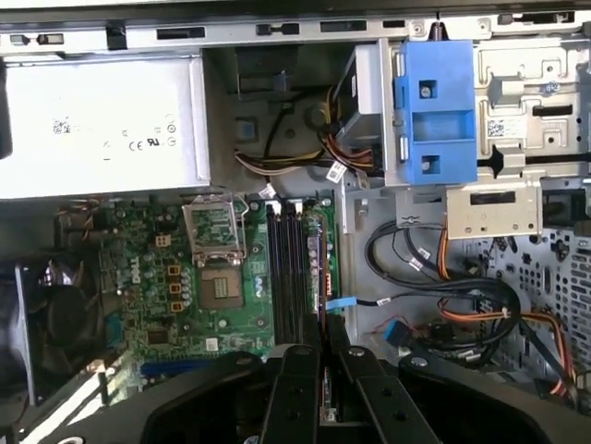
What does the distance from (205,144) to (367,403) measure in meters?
0.177

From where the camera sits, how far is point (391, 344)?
0.341 metres

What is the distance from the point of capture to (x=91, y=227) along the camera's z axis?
0.330 m

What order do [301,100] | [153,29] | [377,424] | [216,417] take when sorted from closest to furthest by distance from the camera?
1. [377,424]
2. [216,417]
3. [153,29]
4. [301,100]

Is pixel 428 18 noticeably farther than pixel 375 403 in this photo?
Yes

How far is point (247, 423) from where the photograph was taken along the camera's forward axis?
104 mm

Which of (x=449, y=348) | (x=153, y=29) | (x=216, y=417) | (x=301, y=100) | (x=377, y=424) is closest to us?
(x=377, y=424)

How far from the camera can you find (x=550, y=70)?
0.721ft

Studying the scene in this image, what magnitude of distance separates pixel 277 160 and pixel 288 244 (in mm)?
83

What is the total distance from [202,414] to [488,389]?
0.235ft

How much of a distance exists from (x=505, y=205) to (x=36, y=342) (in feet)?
1.019

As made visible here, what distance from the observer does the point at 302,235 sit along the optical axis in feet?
1.182

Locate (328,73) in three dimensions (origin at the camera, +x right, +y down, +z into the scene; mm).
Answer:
(26, -124, 294)

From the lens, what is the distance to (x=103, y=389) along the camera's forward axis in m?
0.370

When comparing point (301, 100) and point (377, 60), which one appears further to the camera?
point (301, 100)

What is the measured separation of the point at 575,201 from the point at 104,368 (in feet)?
1.350

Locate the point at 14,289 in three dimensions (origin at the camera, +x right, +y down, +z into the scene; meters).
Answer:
(-0.178, 0.039, 0.227)

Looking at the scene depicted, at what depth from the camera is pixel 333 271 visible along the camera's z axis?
37.1 centimetres

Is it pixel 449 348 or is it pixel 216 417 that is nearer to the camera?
pixel 216 417

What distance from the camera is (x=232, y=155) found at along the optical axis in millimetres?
320

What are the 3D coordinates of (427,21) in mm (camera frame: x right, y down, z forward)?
(76, -118, 209)

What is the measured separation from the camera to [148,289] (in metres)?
0.364

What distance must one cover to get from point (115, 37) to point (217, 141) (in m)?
0.084
